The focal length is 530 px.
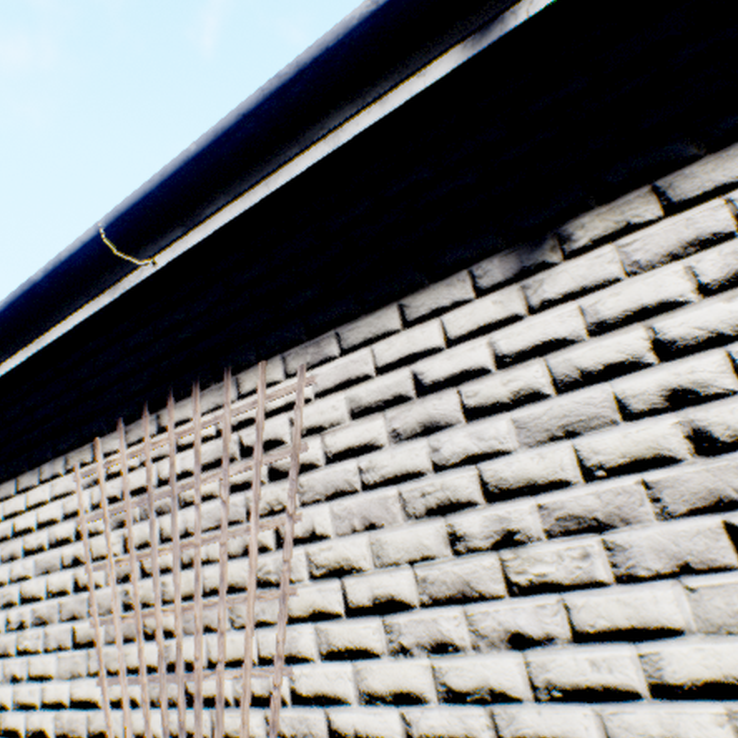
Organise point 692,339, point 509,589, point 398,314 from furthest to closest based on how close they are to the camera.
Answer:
point 398,314
point 509,589
point 692,339

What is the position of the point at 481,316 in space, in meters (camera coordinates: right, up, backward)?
(0.33, 0.16, -1.60)

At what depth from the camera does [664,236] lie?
4.54ft

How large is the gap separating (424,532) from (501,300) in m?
0.71

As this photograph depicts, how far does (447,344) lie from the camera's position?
1.64 meters

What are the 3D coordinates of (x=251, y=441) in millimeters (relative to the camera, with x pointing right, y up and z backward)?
(-451, -275, -1996)

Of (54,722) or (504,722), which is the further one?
(54,722)

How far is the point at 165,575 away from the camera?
2.09 metres

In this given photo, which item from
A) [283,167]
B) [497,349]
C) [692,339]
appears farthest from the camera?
[283,167]

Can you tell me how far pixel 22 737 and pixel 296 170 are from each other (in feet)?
9.25

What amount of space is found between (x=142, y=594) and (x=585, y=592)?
67.9 inches

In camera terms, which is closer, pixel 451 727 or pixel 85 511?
pixel 451 727

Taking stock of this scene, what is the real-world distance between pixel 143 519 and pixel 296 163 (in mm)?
1603

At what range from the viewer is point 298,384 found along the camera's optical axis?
189 cm

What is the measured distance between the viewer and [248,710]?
5.60 ft

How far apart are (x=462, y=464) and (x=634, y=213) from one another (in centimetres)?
81

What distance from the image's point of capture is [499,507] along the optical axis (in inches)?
57.1

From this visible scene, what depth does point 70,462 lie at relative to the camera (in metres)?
2.65

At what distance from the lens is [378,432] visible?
171 cm

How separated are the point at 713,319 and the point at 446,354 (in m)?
0.67

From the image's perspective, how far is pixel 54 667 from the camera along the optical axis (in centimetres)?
236

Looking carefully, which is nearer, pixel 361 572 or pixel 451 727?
pixel 451 727

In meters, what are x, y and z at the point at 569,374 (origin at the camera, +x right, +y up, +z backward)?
(0.52, -0.02, -1.43)
